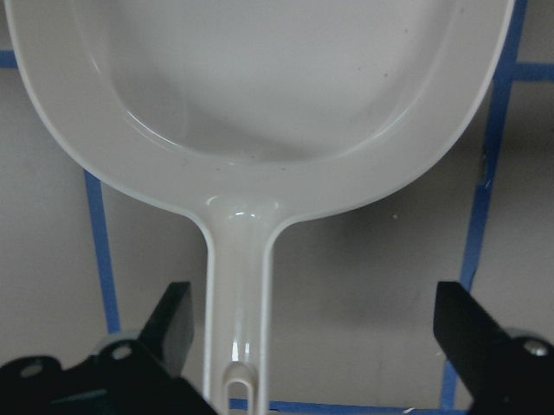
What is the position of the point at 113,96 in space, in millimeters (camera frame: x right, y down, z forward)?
(-90, -60, 216)

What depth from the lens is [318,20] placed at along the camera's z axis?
210mm

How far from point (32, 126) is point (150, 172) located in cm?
9.9

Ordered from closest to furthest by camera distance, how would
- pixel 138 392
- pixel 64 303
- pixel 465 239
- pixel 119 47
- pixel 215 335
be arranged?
pixel 138 392 → pixel 215 335 → pixel 119 47 → pixel 465 239 → pixel 64 303

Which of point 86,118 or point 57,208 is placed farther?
point 57,208

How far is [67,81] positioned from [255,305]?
14.5 centimetres

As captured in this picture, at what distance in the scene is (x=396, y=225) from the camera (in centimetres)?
24.8

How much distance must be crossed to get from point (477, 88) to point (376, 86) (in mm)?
51

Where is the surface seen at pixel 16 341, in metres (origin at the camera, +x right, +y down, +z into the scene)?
(-0.186, 0.095, 0.281)

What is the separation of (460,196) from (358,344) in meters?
0.116

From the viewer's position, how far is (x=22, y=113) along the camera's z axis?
245 mm

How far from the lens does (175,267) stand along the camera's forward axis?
0.857 feet

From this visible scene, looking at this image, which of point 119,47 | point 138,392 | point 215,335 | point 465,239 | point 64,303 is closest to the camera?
point 138,392

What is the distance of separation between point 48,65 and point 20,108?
72 mm

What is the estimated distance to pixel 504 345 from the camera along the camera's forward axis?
0.328ft

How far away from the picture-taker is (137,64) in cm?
21.5

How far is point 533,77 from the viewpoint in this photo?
0.225 m

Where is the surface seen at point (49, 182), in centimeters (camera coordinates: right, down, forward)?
(-14.7, -1.5, 25.4)

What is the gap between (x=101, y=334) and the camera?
0.276 meters

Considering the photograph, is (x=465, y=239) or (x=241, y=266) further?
(x=465, y=239)

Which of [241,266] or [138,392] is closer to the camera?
[138,392]

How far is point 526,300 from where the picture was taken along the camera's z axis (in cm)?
25.4

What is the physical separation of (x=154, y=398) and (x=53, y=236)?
216 mm
